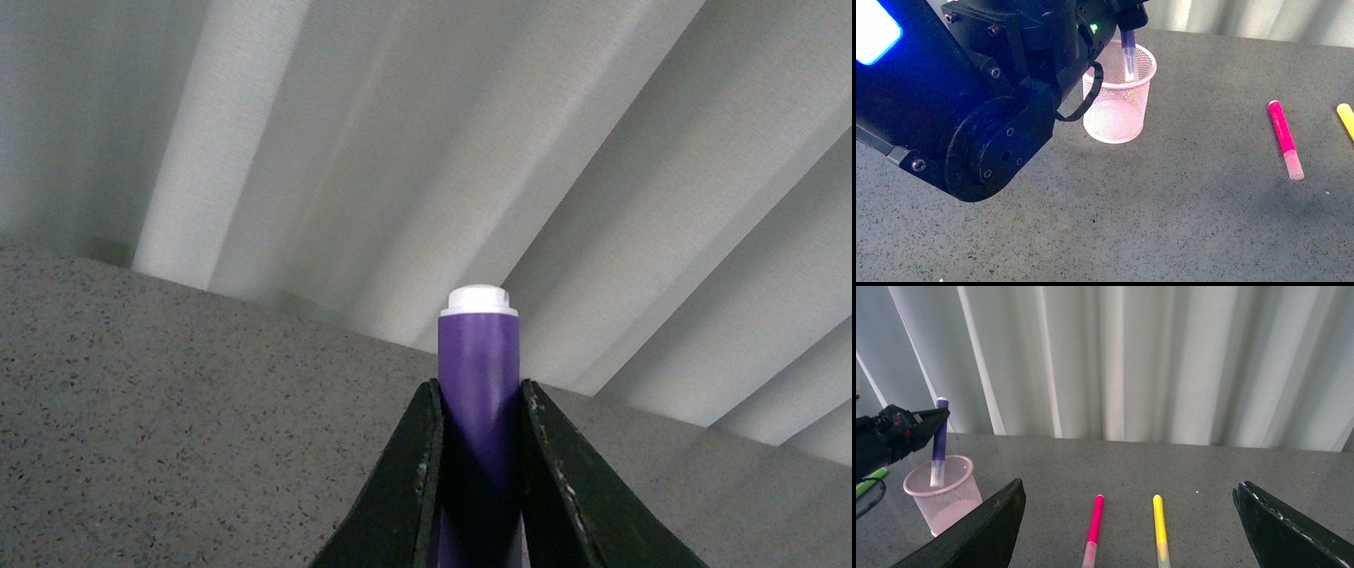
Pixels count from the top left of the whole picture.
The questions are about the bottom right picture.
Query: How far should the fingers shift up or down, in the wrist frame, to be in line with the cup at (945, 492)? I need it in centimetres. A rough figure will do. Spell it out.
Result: Down: sixteen centimetres
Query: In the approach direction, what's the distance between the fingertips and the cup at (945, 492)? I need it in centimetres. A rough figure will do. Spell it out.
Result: Seventeen centimetres
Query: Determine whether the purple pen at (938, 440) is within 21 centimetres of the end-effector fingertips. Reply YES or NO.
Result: NO
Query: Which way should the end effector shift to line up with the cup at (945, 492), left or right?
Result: Left
